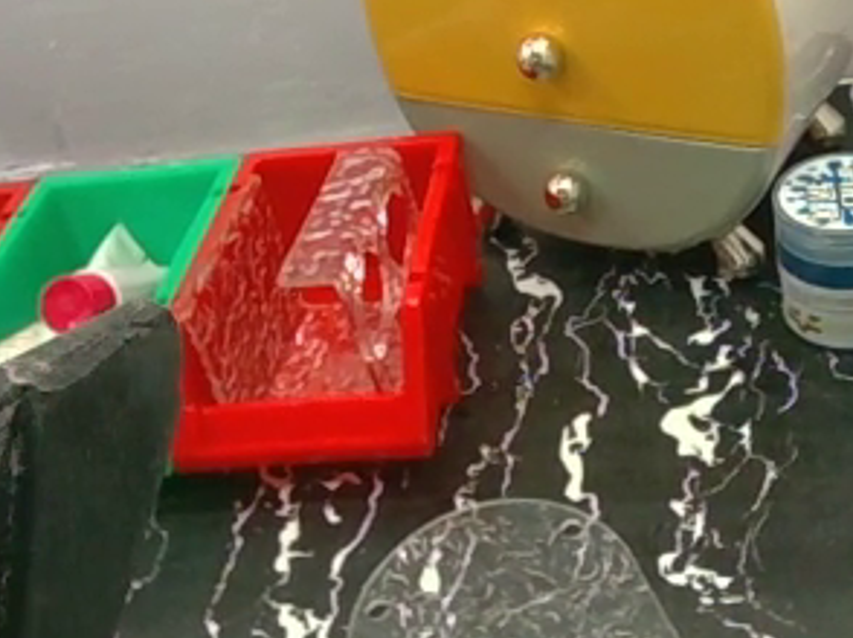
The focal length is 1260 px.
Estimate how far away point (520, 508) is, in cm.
53.8
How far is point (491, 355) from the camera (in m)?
0.628
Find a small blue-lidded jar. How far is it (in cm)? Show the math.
Location: (845, 201)
Edges: (845, 155), (845, 349)
Span in the image = 349 - 155 = 194 px
True span ≈ 9.0 cm
Distance = focal length * true span / span in the image = 1260 * 9.0 / 194 = 58.5 cm
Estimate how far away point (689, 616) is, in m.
0.482
